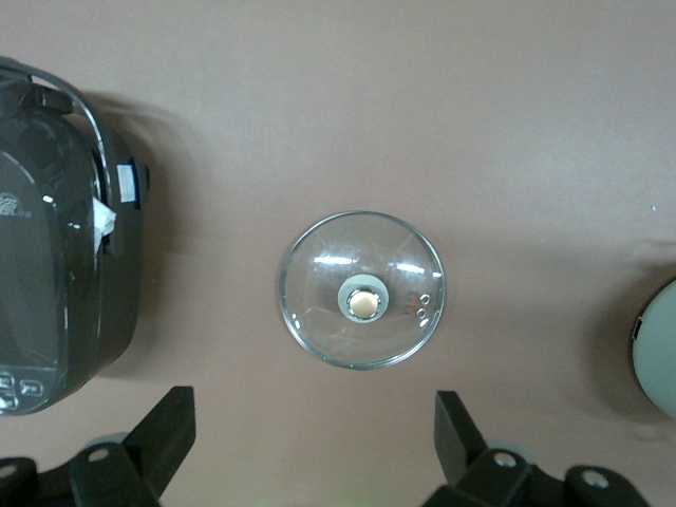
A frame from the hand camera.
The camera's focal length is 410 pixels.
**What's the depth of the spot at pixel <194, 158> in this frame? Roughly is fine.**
approximately 0.57 m

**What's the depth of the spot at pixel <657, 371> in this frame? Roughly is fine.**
approximately 0.55 m

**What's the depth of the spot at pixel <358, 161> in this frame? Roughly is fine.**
approximately 0.57 m

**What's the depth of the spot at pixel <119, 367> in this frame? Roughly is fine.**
approximately 0.63 m

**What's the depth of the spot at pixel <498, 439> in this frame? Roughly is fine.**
approximately 0.64 m

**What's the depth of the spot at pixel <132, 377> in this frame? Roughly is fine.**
approximately 0.64 m

